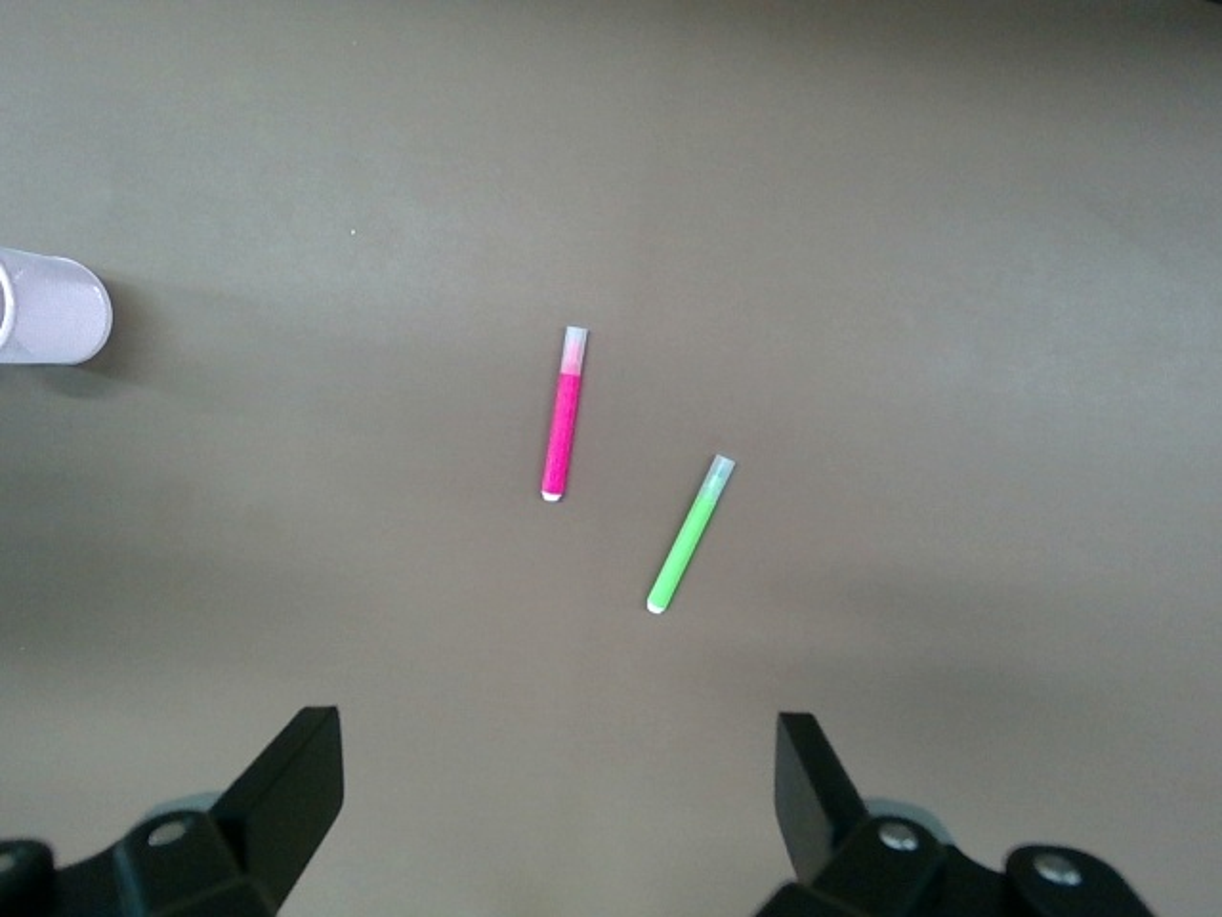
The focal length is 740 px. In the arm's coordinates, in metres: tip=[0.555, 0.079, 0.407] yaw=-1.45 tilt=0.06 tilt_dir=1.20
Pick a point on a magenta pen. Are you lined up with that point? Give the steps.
Magenta pen: pixel (564, 438)
Spot straight below the gripper: (622, 491)
Error right in the picture ~ -0.043 m
Error up in the picture ~ 0.042 m
Picture right, in the arm's axes = (cos(yaw), sin(yaw)) = (cos(-1.45), sin(-1.45)) = (0.121, -0.993)
Picture up, in the arm's axes = (-sin(yaw), cos(yaw)) = (0.993, 0.121)
Move = error right * picture right + error up * picture up = -0.043 * (0.121, -0.993) + 0.042 * (0.993, 0.121) = (0.037, 0.048) m
New position = tip + move = (0.555, 0.079) + (0.037, 0.048) = (0.592, 0.127) m
Length of the move = sqrt(0.037**2 + 0.048**2) = 0.061 m
Lined up (within 0.02 m)? 0.061 >= 0.02, so no
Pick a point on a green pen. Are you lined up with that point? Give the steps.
Green pen: pixel (692, 537)
Spot straight below the gripper: (622, 491)
Error right in the picture ~ 0.053 m
Error up in the picture ~ -0.035 m
Picture right, in the arm's axes = (cos(yaw), sin(yaw)) = (cos(-1.45), sin(-1.45)) = (0.121, -0.993)
Picture up, in the arm's axes = (-sin(yaw), cos(yaw)) = (0.993, 0.121)
Move = error right * picture right + error up * picture up = 0.053 * (0.121, -0.993) + (-0.035) * (0.993, 0.121) = (-0.028, -0.057) m
New position = tip + move = (0.555, 0.079) + (-0.028, -0.057) = (0.527, 0.022) m
Length of the move = sqrt((-0.028)**2 + (-0.057)**2) = 0.064 m
Lined up (within 0.02 m)? 0.064 >= 0.02, so no
